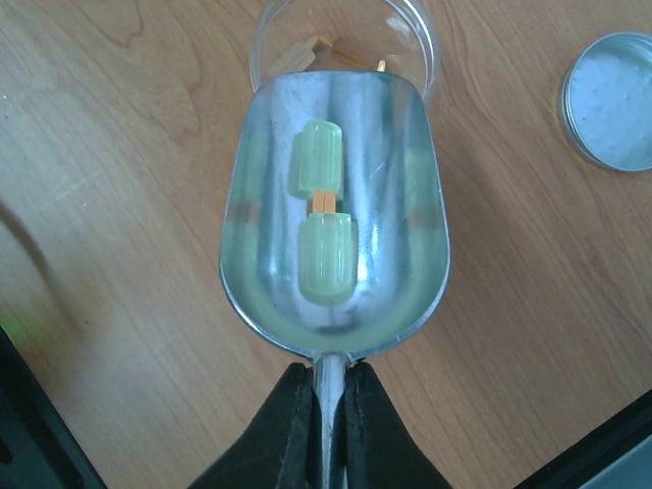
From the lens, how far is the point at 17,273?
210 mm

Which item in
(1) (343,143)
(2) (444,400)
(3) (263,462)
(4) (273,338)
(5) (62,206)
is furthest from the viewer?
(2) (444,400)

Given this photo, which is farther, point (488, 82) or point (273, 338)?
point (488, 82)

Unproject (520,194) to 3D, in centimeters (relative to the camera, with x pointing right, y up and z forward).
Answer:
(12.0, 3.1, 24.6)

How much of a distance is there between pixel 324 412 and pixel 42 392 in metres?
0.212

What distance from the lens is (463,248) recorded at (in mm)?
242

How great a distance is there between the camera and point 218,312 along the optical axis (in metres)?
0.224

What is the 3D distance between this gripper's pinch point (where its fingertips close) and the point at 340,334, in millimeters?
12

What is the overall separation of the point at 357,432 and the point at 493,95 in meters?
0.238

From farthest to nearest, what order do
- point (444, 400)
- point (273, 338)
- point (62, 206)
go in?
point (444, 400), point (62, 206), point (273, 338)

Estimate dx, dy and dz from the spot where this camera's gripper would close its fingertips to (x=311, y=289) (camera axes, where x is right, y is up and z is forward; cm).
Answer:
(-0.5, 2.1, 1.2)

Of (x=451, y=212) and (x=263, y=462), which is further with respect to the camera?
(x=451, y=212)

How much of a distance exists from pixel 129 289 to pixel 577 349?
0.273 metres

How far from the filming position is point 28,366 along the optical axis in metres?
0.212

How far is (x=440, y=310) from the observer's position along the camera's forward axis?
24.0cm

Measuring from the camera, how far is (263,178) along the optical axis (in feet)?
0.382

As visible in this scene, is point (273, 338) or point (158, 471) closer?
point (273, 338)

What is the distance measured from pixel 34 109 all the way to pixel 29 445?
0.583 feet

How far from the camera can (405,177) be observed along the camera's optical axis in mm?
117

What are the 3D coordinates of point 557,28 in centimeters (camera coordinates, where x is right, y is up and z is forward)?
(14.6, 13.7, 25.0)

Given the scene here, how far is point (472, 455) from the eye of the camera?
24.2 cm

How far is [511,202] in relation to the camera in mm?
246

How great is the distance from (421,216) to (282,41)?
16.9 centimetres

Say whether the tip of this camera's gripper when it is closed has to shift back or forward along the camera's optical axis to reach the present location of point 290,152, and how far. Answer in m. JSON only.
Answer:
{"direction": "forward", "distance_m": 0.029}

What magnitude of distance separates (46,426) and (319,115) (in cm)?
21.8

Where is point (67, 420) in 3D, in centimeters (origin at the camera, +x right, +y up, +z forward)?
(-14.0, -9.5, 21.3)

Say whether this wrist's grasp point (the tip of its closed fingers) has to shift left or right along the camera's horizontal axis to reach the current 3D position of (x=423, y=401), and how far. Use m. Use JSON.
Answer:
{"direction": "right", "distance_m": 0.057}
